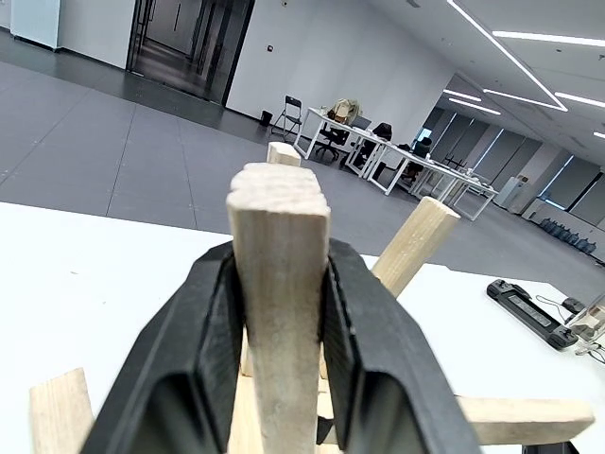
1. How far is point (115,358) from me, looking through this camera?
Approx. 0.267 metres
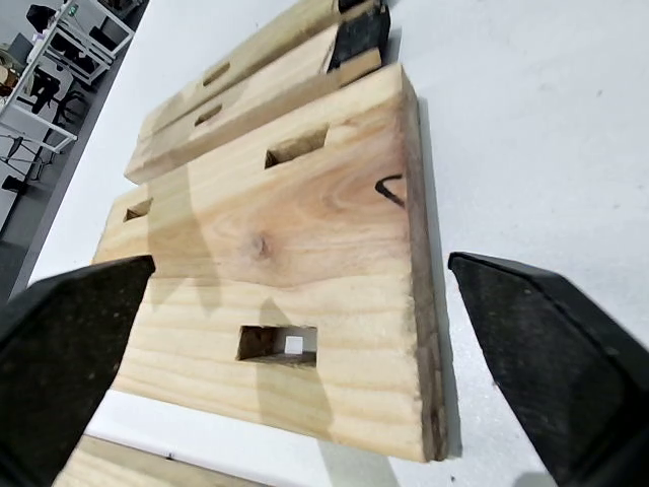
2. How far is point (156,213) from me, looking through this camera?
Approx. 0.210 metres
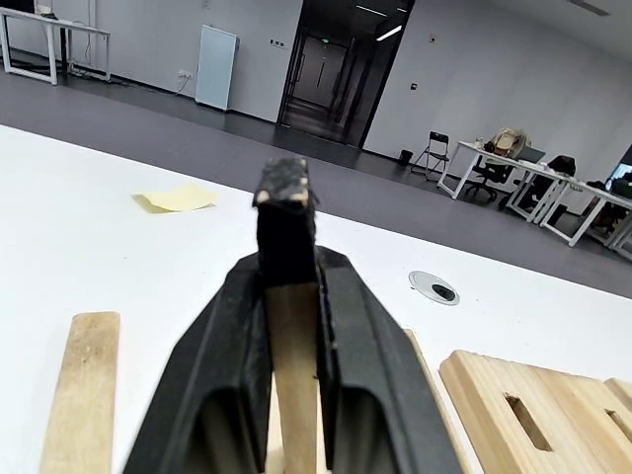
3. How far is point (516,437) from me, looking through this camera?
Approx. 0.174 metres
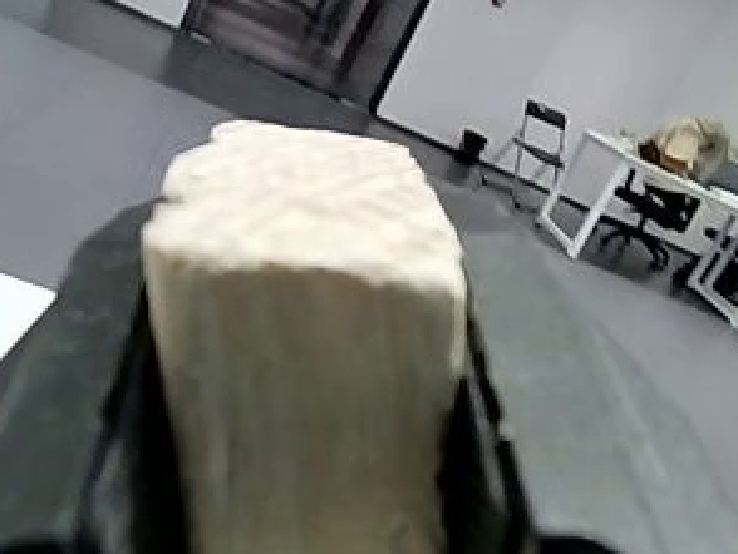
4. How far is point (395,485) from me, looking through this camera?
Approx. 0.066 metres
